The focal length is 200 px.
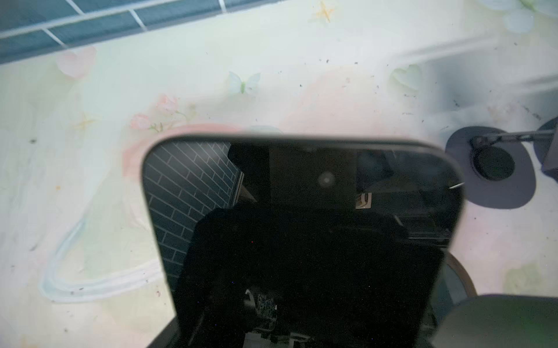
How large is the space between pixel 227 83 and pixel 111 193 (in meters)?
0.17

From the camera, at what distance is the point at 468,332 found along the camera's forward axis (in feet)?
0.31

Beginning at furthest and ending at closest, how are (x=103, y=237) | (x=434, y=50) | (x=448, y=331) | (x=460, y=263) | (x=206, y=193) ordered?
(x=434, y=50) > (x=103, y=237) > (x=460, y=263) > (x=448, y=331) > (x=206, y=193)

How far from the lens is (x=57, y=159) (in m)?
0.23

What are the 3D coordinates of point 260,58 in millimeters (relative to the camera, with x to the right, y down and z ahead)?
(-30, -147, 250)

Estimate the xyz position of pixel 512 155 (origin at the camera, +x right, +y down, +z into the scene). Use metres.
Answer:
(0.235, -0.026, 0.202)

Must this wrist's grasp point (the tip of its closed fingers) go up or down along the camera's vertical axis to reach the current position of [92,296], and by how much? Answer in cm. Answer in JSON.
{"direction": "down", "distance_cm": 5.2}

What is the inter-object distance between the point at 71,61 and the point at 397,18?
1.417ft

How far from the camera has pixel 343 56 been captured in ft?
0.80

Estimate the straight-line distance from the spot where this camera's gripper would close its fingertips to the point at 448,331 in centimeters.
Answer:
8.4

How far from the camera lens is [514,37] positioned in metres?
0.24

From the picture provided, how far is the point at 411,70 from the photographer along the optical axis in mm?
235

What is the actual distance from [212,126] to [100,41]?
0.21 metres

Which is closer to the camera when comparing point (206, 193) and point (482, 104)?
point (206, 193)

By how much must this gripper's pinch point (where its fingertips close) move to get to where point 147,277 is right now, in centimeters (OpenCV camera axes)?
(-13.1, 3.6, 9.6)

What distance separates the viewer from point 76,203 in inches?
8.36

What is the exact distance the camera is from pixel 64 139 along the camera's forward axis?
0.23m

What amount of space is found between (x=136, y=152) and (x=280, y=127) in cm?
16.8

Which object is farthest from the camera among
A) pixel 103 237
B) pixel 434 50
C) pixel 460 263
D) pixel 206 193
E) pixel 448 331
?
pixel 434 50

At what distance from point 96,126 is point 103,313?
0.19m

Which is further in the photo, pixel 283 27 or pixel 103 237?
pixel 283 27

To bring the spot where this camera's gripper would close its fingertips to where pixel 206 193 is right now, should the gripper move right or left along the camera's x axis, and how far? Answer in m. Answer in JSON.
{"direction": "left", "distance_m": 0.022}

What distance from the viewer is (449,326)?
0.10 m

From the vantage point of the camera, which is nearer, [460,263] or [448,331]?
[448,331]

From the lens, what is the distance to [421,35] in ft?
0.81

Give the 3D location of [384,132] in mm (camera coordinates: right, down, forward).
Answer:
(110, -51, 216)

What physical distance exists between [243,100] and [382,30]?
19.7cm
